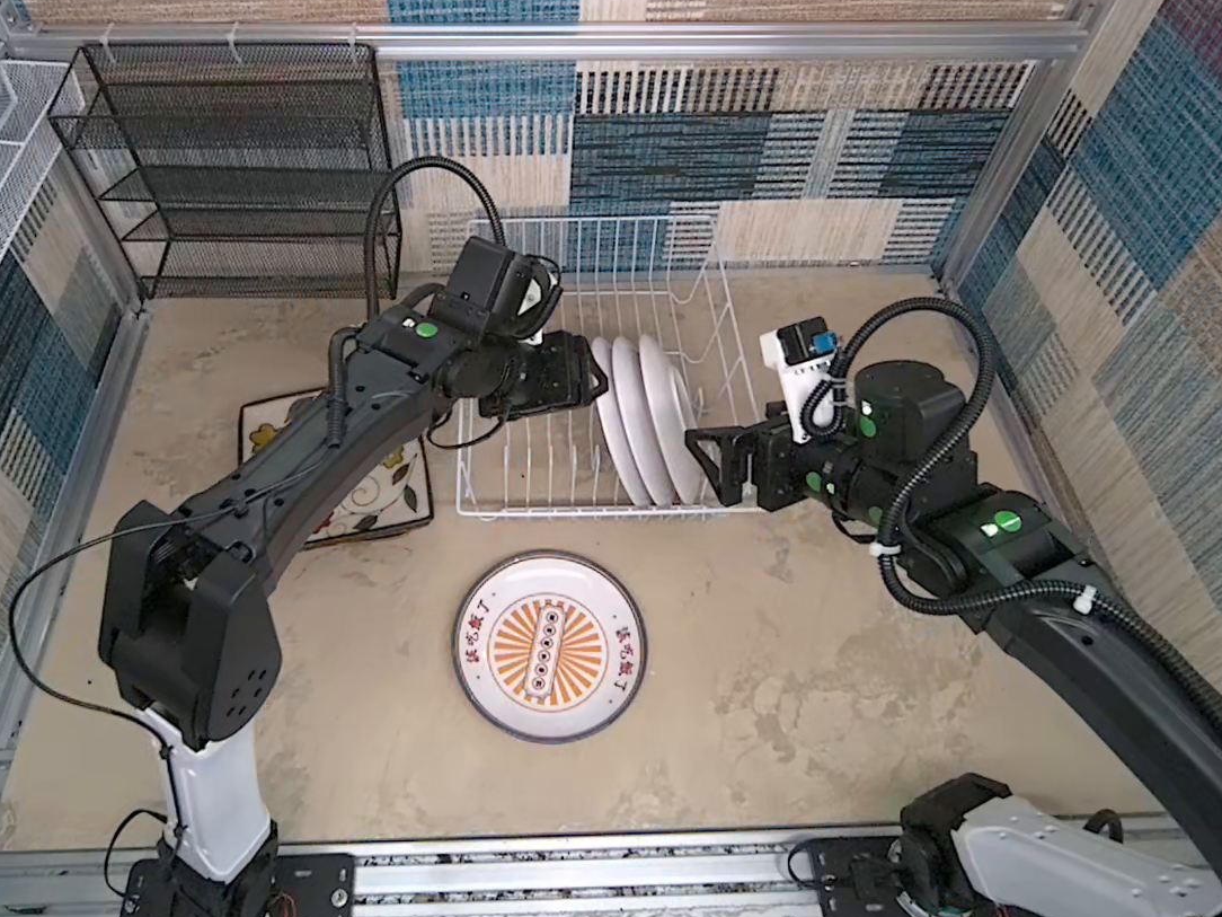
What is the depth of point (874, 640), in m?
0.90
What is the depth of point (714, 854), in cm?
78.8
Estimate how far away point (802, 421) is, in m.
0.66
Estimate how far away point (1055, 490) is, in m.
1.05
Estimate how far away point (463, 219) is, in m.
1.18
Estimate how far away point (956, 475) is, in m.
0.57
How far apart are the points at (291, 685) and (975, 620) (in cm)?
64.0
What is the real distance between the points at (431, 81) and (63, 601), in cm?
73.0
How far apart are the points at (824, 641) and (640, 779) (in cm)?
24.4
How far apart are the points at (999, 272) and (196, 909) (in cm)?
117.1
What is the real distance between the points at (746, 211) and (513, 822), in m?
0.82
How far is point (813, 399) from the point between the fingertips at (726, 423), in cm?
12.5
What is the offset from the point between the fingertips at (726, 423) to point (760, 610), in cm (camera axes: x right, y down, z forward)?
7.3, 21.1, 14.7
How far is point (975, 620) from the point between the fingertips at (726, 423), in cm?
27.4
